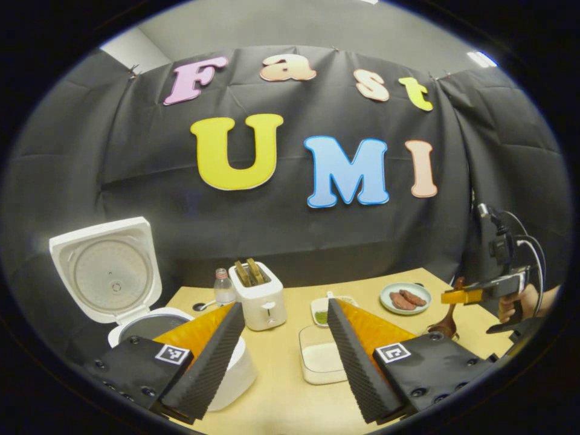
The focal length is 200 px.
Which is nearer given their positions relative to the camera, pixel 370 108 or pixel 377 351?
pixel 377 351

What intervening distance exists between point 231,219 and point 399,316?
76.8 centimetres

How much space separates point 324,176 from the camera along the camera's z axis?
0.74m

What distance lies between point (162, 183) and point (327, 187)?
2.238 feet

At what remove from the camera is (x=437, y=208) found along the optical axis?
79.6 centimetres

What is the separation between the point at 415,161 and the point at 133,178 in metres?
1.28

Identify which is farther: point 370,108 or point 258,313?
point 370,108

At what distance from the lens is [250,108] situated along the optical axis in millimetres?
645

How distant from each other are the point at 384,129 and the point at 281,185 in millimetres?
548

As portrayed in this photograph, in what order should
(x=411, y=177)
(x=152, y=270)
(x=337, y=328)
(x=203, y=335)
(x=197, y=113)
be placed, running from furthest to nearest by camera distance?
(x=411, y=177) → (x=197, y=113) → (x=152, y=270) → (x=337, y=328) → (x=203, y=335)

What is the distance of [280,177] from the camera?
2.363 feet

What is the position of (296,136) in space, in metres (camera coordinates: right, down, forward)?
(0.028, -0.360, 0.691)

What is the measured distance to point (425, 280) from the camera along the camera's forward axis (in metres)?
0.73

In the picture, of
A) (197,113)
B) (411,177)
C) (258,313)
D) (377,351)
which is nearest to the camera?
(377,351)

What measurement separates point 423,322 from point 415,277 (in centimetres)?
37.3

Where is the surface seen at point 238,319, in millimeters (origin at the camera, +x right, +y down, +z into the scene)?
(-39, 88, 123)

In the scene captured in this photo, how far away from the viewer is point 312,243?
2.594ft

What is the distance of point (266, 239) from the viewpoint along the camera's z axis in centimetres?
76.7

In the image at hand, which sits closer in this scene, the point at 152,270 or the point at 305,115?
the point at 152,270

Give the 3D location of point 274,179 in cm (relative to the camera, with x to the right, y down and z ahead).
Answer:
(-5.8, -16.4, 72.0)

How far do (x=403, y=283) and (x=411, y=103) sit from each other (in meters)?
0.99

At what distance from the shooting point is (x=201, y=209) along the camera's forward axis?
70.8 cm

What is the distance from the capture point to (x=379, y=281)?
0.80 meters
